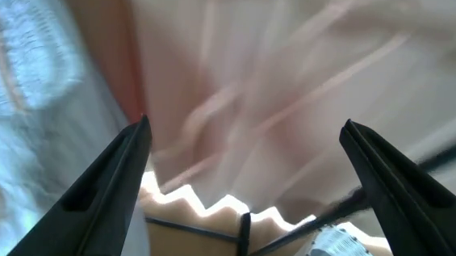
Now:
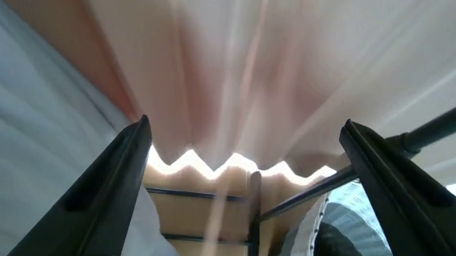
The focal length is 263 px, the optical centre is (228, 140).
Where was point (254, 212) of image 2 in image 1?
[241, 253]
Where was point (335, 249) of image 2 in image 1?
out of view
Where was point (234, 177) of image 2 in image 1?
[225, 217]
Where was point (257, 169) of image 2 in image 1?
[248, 210]
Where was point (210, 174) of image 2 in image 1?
[202, 211]
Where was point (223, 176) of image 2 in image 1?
[214, 215]
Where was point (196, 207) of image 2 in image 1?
[186, 241]
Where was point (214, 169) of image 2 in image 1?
[206, 208]
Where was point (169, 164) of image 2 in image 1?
[165, 194]
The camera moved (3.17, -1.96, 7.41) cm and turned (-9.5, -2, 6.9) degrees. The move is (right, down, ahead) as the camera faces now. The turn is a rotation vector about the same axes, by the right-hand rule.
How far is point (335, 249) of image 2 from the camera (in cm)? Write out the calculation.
Same point in image 1: out of view, so can't triangulate
Depth by eye: about 91.1 cm
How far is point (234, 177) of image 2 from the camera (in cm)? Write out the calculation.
Same point in image 1: (225, 217)
Lens distortion: small
With the camera's turn undone = (225, 217) rotated by (9.5, 2, -6.9) degrees = (241, 171)
Disparity in x = 241 - 234 = 7 px, too small to triangulate
Depth by eye: about 103.7 cm
